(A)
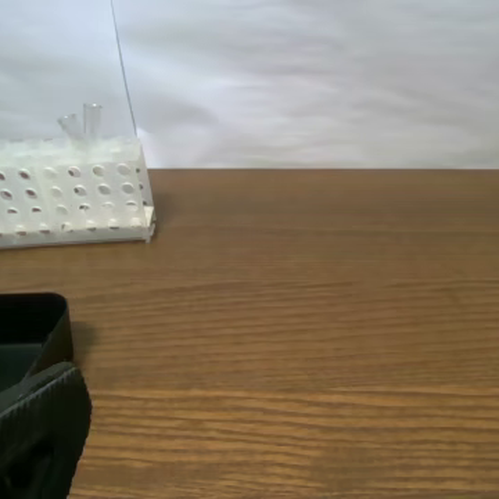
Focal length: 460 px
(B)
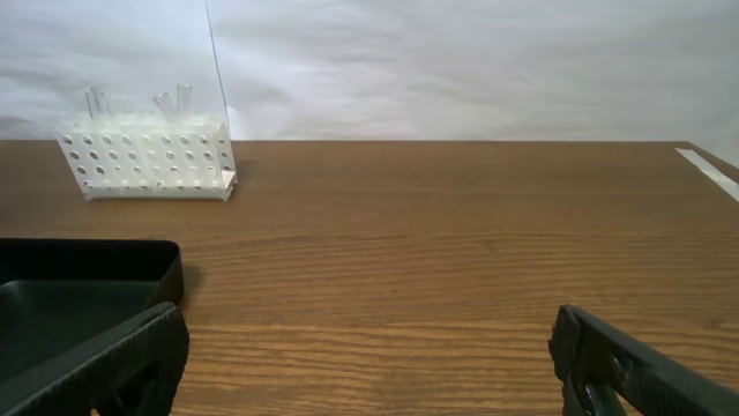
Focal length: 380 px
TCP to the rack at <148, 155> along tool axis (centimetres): 33.3
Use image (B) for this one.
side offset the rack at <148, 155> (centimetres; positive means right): -25.8
